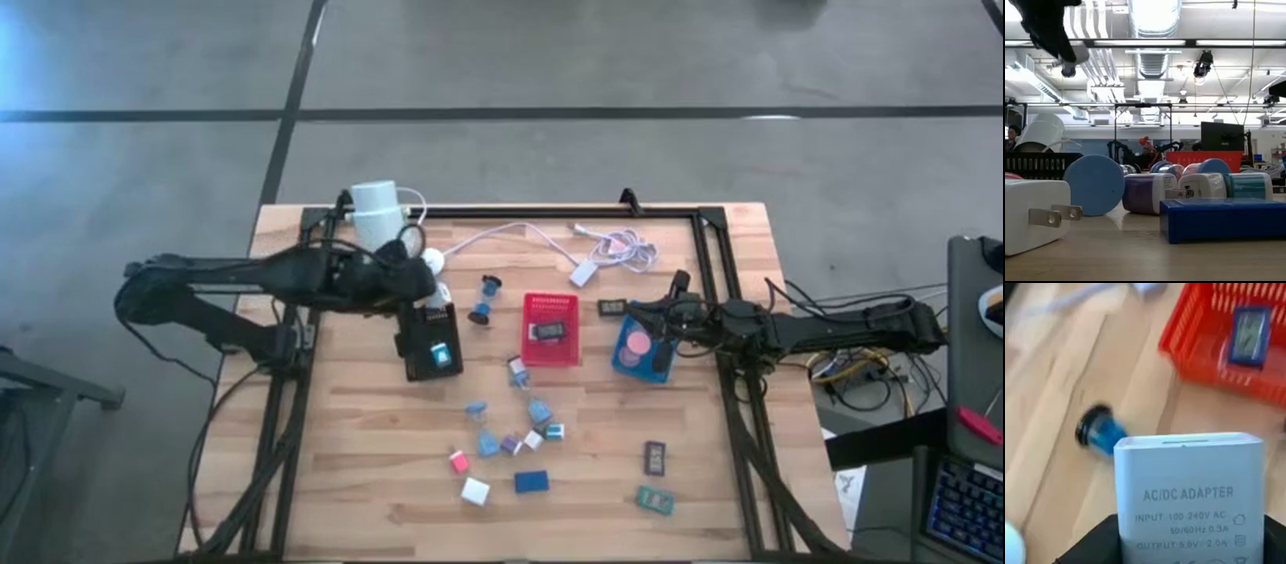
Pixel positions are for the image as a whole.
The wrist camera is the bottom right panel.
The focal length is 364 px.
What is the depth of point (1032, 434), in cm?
37.4
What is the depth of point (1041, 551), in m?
0.334
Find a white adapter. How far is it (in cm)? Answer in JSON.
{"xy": [1189, 524], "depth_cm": 8.5}
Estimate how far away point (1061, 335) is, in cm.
40.9
